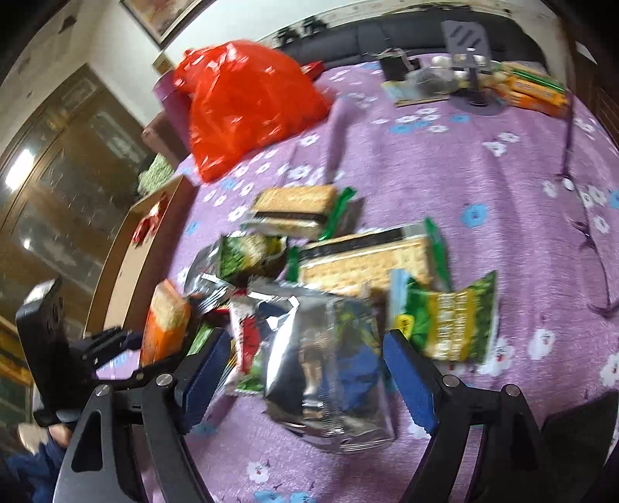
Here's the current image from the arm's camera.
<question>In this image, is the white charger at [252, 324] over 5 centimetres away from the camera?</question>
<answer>I don't see any white charger in this image.</answer>
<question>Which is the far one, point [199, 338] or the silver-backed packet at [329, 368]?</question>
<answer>point [199, 338]</answer>
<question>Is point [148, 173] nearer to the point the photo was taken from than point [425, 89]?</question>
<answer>nope</answer>
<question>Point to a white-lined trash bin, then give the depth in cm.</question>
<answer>There isn't a white-lined trash bin in this view.</answer>
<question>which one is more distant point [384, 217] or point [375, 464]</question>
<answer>point [384, 217]</answer>
